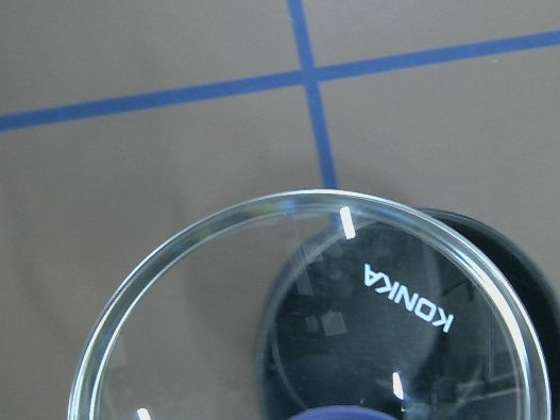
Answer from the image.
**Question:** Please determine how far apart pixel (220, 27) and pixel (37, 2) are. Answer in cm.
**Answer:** Around 11.9cm.

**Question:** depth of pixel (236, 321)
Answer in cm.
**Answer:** Around 31.8cm.

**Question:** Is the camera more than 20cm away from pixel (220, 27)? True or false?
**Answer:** True.

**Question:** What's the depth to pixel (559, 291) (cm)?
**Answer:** Around 35.2cm.

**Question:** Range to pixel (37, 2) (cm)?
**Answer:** Around 32.6cm.

